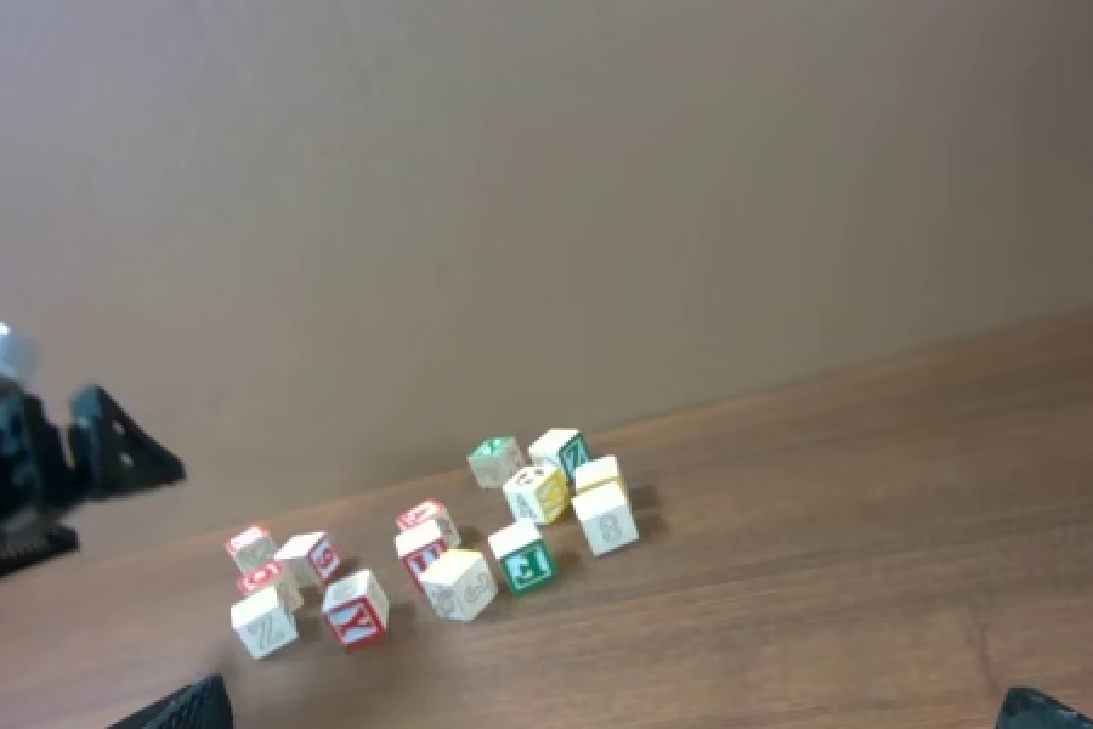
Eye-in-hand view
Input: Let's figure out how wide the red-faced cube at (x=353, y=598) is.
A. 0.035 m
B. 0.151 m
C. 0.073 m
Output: A
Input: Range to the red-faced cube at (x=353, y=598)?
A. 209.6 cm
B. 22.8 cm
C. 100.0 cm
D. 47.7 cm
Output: D
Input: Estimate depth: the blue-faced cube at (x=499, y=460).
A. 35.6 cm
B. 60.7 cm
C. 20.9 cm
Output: B
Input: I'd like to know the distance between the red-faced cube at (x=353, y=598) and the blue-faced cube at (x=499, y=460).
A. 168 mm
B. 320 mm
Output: A
